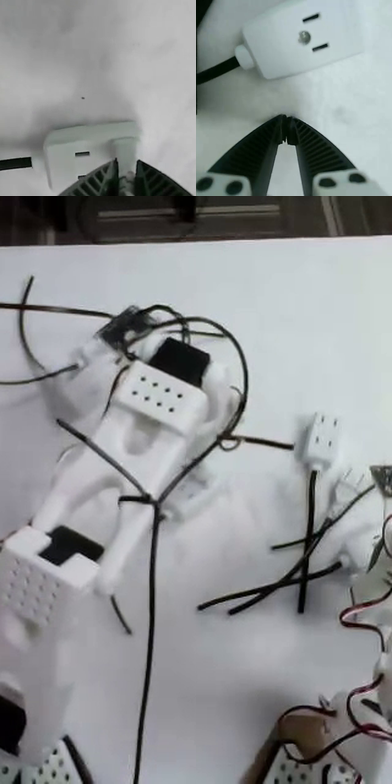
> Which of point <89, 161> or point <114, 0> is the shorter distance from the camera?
point <114, 0>
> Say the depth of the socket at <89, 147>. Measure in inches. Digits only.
6.0
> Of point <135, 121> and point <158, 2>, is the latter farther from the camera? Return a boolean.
false
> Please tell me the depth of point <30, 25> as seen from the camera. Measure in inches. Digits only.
5.5
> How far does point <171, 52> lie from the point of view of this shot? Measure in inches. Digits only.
5.6
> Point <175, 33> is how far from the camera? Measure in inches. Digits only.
5.5
